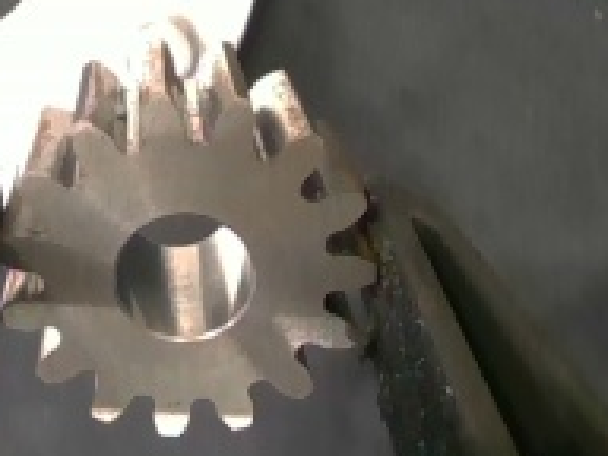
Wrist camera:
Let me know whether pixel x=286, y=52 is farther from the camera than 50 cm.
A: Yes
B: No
B
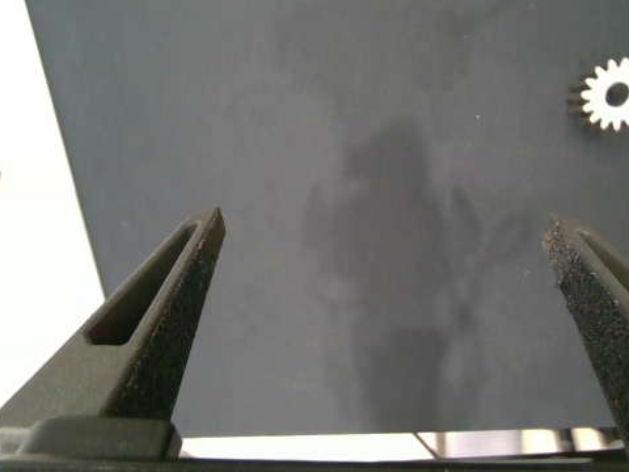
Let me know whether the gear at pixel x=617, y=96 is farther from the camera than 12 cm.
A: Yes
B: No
A
